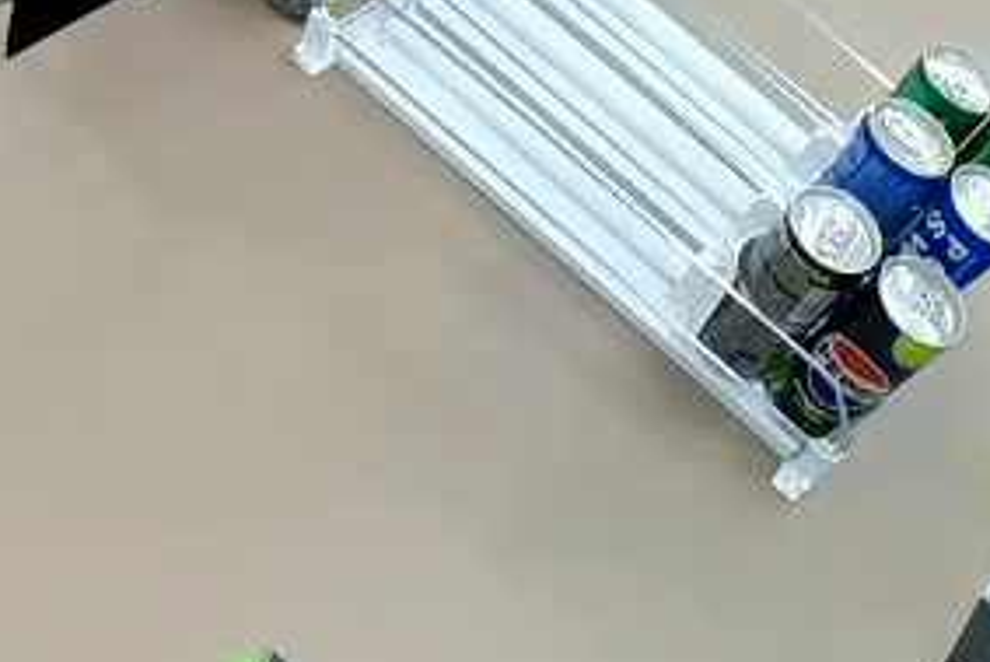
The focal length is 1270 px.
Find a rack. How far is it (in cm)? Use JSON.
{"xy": [641, 138], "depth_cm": 76.7}
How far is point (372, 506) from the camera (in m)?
0.590
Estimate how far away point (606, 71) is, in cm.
78.5
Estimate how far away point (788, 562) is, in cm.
65.6
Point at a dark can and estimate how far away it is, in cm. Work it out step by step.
Pixel: (813, 257)
Edges: (749, 240), (823, 315)
Size in pixels = √((823 − 749)² + (315 − 240)²) = 105 px
Physical size ≈ 5.4 cm
Depth = focal length × physical size ÷ size in pixels = 1270 × 5.4 ÷ 105 = 65.3 cm
